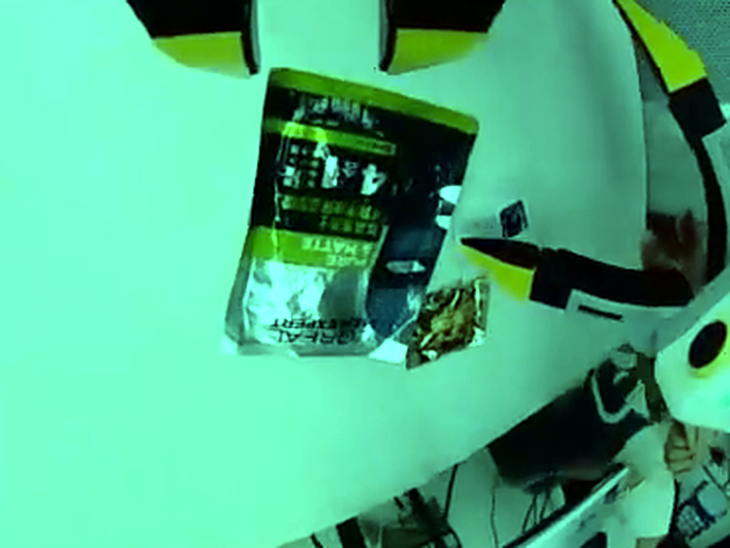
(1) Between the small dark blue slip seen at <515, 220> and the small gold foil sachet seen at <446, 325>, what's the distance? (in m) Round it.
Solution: 0.08m
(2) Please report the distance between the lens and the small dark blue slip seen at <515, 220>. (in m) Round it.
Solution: 0.26m
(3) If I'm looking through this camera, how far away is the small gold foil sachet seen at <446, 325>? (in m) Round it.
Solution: 0.28m
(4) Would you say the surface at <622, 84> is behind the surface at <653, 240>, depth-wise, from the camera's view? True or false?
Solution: true
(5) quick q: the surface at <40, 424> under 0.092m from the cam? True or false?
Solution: false
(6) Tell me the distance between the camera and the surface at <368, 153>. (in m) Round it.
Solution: 0.20m
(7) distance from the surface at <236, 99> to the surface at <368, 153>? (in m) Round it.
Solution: 0.07m
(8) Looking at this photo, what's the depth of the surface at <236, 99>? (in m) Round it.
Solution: 0.17m
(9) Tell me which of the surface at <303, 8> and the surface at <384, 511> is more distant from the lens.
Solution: the surface at <384, 511>
